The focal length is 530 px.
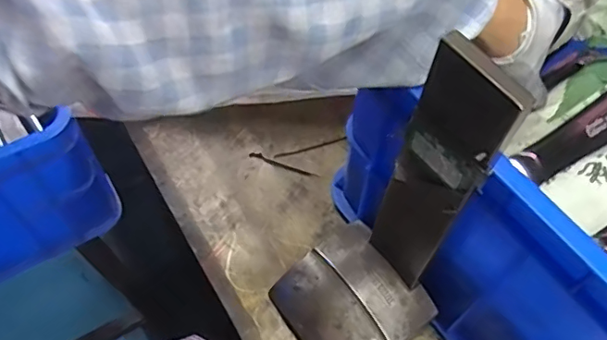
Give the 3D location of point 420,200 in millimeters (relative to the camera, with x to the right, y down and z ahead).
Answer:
(69, 18, 311)

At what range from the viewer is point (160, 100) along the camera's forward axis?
22.9 centimetres

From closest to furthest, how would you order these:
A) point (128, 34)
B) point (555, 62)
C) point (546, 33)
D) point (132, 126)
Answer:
point (128, 34) → point (546, 33) → point (555, 62) → point (132, 126)

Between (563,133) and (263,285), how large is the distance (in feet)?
0.857

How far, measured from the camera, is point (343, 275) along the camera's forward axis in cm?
40.6

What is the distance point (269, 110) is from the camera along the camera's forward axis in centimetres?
52.9

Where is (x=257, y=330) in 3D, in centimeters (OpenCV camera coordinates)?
(-3.7, 12.9, 42.4)

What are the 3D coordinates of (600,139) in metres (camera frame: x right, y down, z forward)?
(0.213, -0.021, 0.378)

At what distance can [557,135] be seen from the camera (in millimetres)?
376

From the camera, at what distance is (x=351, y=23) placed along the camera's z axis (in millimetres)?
250

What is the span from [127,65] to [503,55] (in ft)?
0.711

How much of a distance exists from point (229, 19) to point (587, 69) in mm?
322

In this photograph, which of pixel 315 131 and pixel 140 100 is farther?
pixel 315 131

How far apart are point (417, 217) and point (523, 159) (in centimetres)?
10.7

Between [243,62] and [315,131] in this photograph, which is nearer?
[243,62]

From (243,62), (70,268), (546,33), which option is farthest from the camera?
(70,268)

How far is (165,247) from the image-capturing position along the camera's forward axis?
1.059 m

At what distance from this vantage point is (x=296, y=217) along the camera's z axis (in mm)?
480

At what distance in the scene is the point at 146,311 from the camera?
105.4 cm

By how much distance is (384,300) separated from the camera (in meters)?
0.391

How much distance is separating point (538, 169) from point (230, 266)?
25.5cm

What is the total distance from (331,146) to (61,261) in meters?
0.852

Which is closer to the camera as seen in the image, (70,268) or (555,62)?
(555,62)
